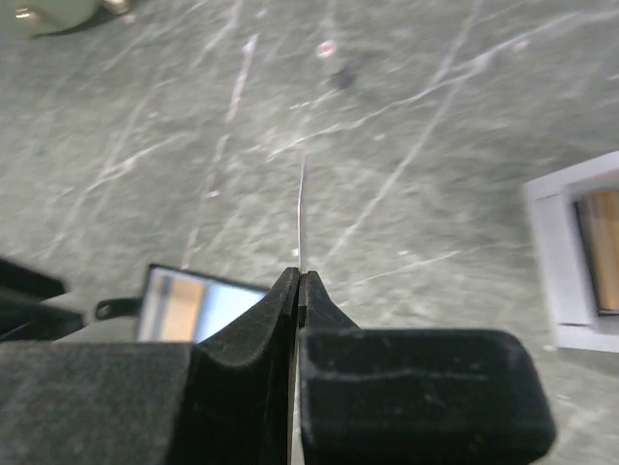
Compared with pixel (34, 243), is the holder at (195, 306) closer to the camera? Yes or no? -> yes
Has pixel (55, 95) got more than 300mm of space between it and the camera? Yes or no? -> yes
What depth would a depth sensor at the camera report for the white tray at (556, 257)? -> 267mm
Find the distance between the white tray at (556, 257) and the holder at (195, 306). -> 316mm
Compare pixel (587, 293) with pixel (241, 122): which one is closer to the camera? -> pixel (587, 293)
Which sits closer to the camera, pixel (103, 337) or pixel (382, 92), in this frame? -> pixel (382, 92)
